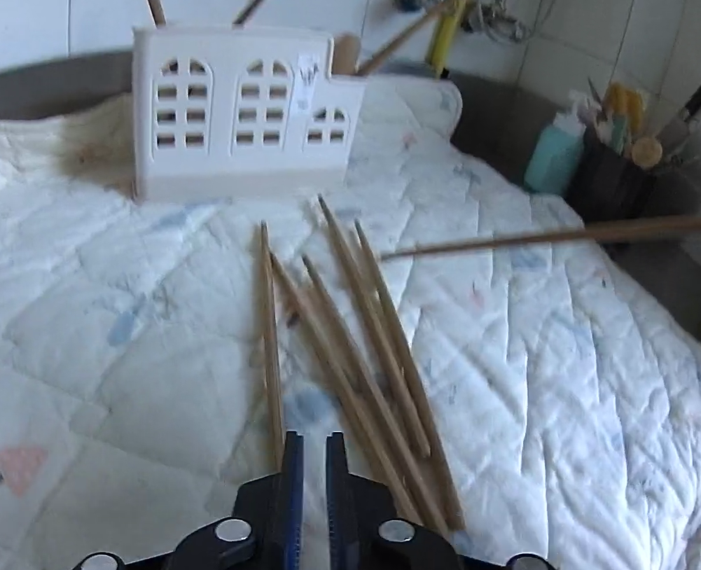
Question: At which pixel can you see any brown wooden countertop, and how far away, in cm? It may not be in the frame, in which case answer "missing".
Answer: missing

Question: Determine whether the spot at pixel (401,119) or the spot at pixel (321,143) is closer to the camera. Use a full sentence.
Answer: Between the spot at pixel (401,119) and the spot at pixel (321,143), the lens is nearest to the spot at pixel (321,143).

Question: How far is the spot at pixel (520,426) to the spot at pixel (297,263)? Use a full sentence.
Answer: The distance of the spot at pixel (520,426) from the spot at pixel (297,263) is about 17 cm.

Question: Locate any loose chopsticks with one point. It may not be in the frame, in which case answer "missing".
Answer: (351,345)

